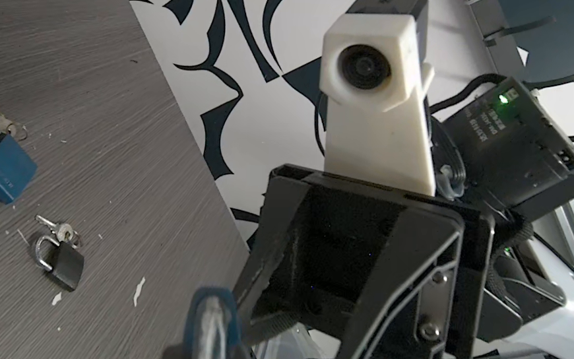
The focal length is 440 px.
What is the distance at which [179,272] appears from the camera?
1.807ft

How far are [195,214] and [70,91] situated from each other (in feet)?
0.823

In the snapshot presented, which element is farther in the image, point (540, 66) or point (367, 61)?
point (540, 66)

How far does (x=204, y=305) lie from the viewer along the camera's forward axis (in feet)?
0.331

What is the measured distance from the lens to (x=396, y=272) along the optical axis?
0.179 metres

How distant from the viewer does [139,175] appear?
53.0 centimetres

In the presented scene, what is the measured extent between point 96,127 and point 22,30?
0.416ft

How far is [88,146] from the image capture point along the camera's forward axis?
0.451 metres

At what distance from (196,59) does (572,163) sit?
0.578 m

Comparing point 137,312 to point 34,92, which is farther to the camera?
point 137,312

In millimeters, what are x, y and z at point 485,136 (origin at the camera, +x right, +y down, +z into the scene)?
(102, -23, 262)

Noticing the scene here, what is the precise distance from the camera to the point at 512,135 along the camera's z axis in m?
0.257

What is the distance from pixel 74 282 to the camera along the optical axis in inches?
14.58

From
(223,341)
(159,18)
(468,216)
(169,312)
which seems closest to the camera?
(223,341)

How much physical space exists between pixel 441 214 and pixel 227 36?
0.576 m

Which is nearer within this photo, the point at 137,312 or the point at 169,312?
the point at 137,312

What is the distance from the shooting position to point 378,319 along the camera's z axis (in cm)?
17.1

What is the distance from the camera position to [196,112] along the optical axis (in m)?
0.755

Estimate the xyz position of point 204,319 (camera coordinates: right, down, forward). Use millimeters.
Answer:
(-18, 26, 93)

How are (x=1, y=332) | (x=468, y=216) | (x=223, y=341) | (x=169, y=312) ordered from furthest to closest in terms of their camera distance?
(x=169, y=312)
(x=1, y=332)
(x=468, y=216)
(x=223, y=341)

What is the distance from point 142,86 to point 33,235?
0.979 feet

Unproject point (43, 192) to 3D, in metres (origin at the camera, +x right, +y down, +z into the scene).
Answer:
(-0.223, 0.012, 0.375)

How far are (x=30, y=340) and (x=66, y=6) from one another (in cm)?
36.0
